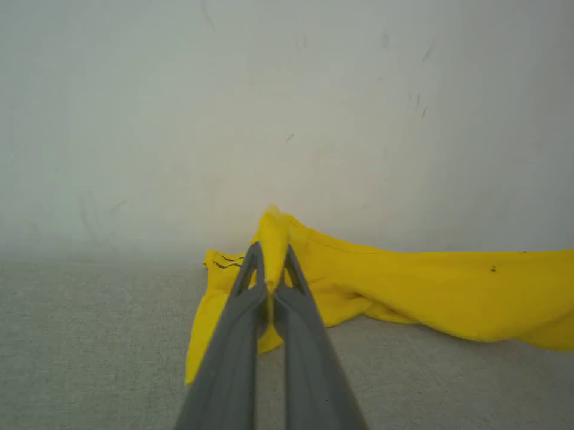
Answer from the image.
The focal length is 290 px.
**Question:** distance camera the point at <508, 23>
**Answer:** Around 13.9 in.

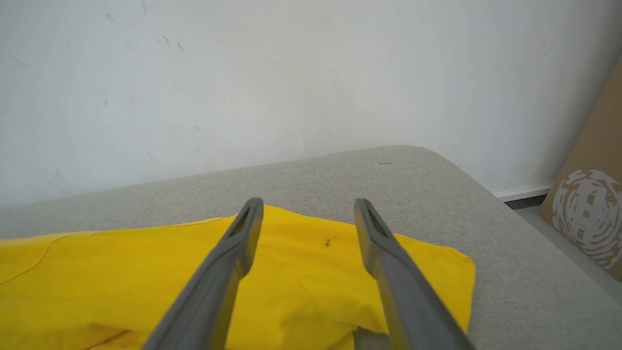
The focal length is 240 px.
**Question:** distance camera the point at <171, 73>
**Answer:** Around 17.0 in.

